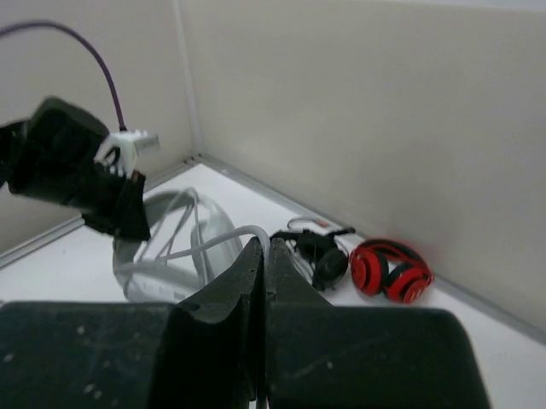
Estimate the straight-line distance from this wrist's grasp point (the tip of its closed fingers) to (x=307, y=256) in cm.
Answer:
60.1

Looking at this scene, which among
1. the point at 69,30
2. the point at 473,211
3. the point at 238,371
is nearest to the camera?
the point at 238,371

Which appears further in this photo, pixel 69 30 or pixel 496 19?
pixel 69 30

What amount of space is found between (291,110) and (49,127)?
544 millimetres

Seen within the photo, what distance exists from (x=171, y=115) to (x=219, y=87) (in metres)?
0.182

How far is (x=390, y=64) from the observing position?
60.2 cm

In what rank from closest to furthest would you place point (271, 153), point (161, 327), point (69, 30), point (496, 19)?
point (161, 327)
point (496, 19)
point (69, 30)
point (271, 153)

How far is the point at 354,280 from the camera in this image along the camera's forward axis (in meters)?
0.699

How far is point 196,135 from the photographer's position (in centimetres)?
110.7

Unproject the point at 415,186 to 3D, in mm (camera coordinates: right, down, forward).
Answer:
(278, -33, 691)

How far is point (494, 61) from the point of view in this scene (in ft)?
1.649

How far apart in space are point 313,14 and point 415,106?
0.885ft

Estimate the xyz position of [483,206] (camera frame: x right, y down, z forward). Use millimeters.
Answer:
(379, 8, 620)

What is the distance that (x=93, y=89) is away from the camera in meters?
0.794

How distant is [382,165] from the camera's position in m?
0.718

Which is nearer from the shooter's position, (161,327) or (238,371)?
(161,327)

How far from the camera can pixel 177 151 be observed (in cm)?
107.2

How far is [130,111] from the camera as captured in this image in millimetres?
891

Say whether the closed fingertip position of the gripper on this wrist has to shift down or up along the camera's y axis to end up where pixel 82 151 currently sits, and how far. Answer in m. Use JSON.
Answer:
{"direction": "up", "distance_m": 0.078}

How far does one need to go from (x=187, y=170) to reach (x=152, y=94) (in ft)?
0.780

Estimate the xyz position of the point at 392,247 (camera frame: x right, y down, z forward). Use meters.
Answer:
(0.248, 0.101, 0.745)

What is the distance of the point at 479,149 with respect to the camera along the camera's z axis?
576 mm

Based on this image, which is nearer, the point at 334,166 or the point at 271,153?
the point at 334,166

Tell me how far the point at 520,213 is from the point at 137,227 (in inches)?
25.38

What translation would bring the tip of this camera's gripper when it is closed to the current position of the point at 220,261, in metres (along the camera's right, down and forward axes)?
(-0.073, 0.059, 0.291)

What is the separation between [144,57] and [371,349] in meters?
0.987

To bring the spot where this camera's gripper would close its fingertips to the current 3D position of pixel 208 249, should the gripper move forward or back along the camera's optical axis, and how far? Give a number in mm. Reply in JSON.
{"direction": "forward", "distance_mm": 285}
